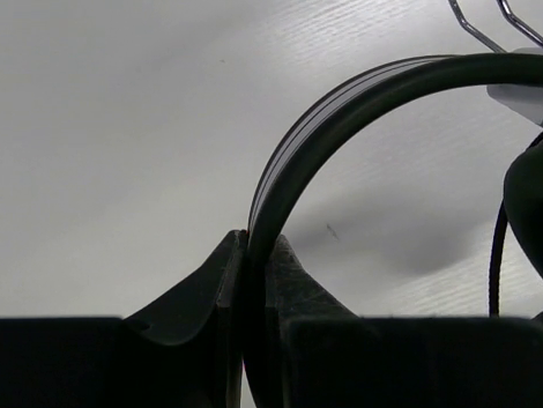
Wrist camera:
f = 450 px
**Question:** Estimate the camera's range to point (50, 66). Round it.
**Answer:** 0.32 m

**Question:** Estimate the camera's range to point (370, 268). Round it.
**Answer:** 0.32 m

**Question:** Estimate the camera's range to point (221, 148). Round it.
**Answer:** 0.32 m

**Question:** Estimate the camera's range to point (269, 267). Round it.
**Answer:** 0.11 m

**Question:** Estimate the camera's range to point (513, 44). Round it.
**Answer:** 0.30 m

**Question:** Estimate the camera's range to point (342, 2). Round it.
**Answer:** 0.30 m

